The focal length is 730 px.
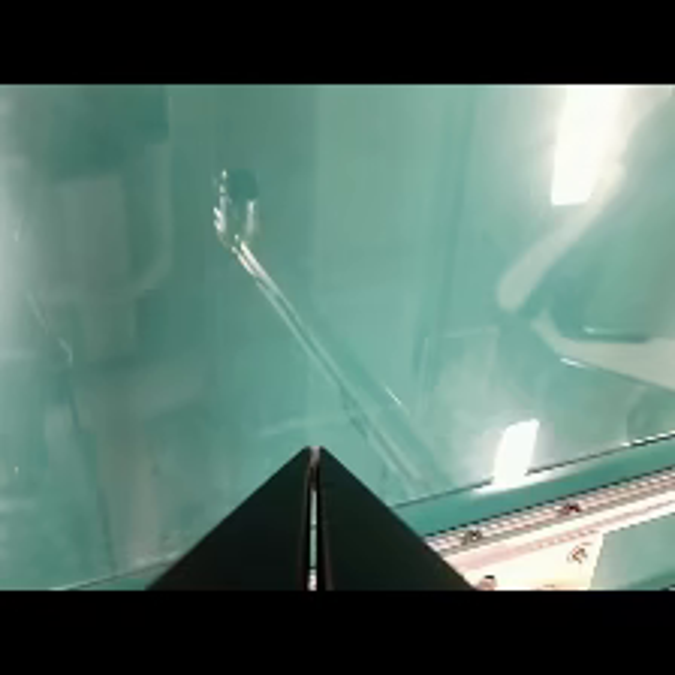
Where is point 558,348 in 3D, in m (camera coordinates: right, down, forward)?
(0.129, -0.001, 0.383)

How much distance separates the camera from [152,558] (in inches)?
14.02

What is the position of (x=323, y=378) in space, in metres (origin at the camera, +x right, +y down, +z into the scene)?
(0.004, 0.014, 0.345)

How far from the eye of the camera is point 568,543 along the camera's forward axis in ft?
1.528

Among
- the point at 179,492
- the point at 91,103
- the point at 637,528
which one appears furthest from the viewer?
the point at 637,528

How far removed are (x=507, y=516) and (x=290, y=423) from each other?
0.167m

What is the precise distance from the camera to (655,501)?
47.1cm

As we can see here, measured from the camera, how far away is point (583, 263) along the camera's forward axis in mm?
360

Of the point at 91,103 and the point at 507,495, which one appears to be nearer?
the point at 91,103

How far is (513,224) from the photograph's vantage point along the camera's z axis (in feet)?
1.101

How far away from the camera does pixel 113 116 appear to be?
0.251 metres

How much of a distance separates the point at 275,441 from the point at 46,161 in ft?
0.539

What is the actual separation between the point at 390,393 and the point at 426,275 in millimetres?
62

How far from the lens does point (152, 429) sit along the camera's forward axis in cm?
31.9

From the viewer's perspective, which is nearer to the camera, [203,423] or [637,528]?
[203,423]

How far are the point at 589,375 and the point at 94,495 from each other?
0.267 metres

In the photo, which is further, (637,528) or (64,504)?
(637,528)

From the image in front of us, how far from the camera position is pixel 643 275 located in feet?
1.237

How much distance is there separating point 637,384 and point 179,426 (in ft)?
0.869

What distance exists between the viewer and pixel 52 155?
0.251 meters

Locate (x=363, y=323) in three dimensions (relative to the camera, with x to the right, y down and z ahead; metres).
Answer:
(0.022, -0.012, 0.333)

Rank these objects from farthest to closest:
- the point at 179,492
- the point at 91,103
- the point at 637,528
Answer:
1. the point at 637,528
2. the point at 179,492
3. the point at 91,103

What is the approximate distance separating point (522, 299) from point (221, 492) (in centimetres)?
17.6
